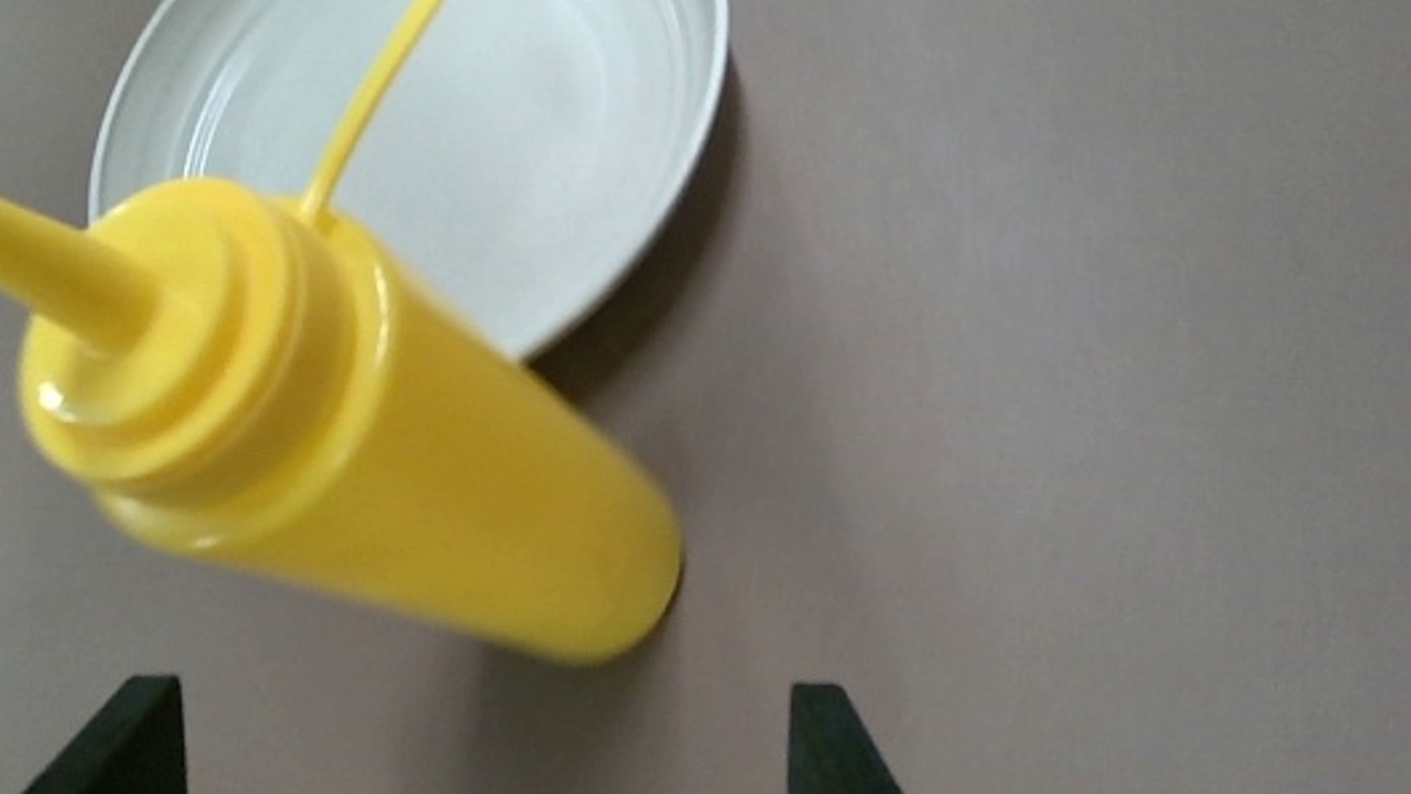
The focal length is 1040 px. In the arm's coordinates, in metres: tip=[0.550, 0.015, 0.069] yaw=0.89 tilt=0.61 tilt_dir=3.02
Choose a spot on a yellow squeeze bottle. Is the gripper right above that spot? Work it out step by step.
Yellow squeeze bottle: at (372, 447)
Going straight down, the gripper lands at: (631, 718)
Offset right in the image ≈ 0.010 m, ignoring height (the point only appears left of the landing spot because of the viewpoint)
Offset up in the image ≈ 0.025 m
Image right, in the arm's axes = (cos(yaw), sin(yaw)) = (cos(0.89), sin(0.89)) = (0.629, 0.777)
Image up, in the arm's axes = (-sin(yaw), cos(yaw)) = (-0.777, 0.629)
Move = offset right × image right + offset up × image up = 0.010 × (0.629, 0.777) + 0.025 × (-0.777, 0.629) = (-0.013, 0.023) m
Goal = tip + move = (0.550, 0.015) + (-0.013, 0.023) = (0.537, 0.038) m
Distance to move = √((-0.013)² + 0.023²) = 0.026 m
Lined up (within 0.02 m)? 0.026 ≥ 0.02, so no
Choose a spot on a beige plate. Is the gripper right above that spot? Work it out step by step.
Beige plate: at (506, 86)
Going straight down, the gripper lands at: (631, 718)
Offset right in the image ≈ -0.028 m
Offset up in the image ≈ 0.170 m
Image right, in the arm's axes = (cos(yaw), sin(yaw)) = (cos(0.89), sin(0.89)) = (0.629, 0.777)
Image up, in the arm's axes = (-sin(yaw), cos(yaw)) = (-0.777, 0.629)
Move = offset right × image right + offset up × image up = -0.028 × (0.629, 0.777) + 0.170 × (-0.777, 0.629) = (-0.150, 0.085) m
Goal = tip + move = (0.550, 0.015) + (-0.150, 0.085) = (0.400, 0.100) m
Distance to move = √((-0.150)² + 0.085²) = 0.172 m
Lined up (within 0.02 m)? 0.172 ≥ 0.02, so no
